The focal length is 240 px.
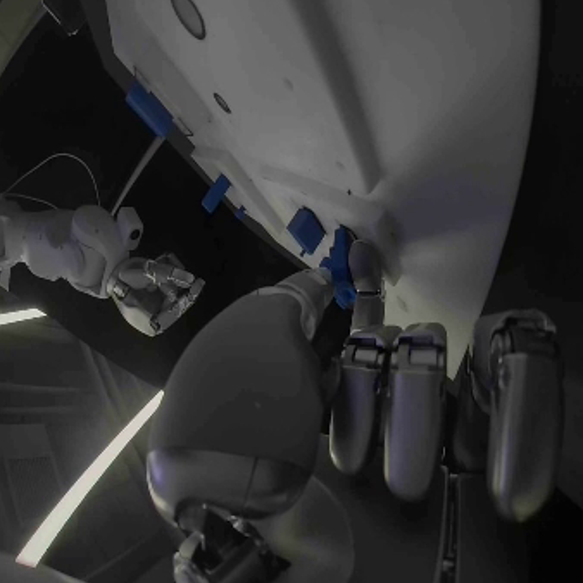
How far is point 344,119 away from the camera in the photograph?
0.071m

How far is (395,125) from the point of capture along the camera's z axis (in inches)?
2.68

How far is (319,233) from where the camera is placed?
16.8 cm

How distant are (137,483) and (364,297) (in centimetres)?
316.8

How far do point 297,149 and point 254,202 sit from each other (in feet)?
0.550

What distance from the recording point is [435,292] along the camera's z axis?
5.19 inches

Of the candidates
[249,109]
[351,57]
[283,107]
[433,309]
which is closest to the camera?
[351,57]

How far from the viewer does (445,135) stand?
0.182ft

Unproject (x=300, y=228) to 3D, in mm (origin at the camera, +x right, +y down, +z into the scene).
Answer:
(6, -35, 160)

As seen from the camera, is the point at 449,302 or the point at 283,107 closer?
the point at 283,107

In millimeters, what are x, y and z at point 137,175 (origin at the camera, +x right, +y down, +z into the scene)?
(-671, -398, 853)

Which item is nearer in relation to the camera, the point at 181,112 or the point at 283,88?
the point at 283,88

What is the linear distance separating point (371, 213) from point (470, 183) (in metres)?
0.055

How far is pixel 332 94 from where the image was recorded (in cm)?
6.5

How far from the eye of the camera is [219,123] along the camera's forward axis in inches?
7.24

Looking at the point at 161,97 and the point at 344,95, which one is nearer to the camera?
the point at 344,95

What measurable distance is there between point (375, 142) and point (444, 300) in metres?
0.097

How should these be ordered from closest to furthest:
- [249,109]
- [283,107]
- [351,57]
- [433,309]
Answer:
1. [351,57]
2. [283,107]
3. [249,109]
4. [433,309]

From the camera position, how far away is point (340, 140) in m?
0.079

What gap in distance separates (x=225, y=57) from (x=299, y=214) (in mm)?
94

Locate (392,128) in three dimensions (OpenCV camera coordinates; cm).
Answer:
(3.4, -4.7, 7.0)

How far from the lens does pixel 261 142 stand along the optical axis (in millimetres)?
135

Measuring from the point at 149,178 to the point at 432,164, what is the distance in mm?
1087
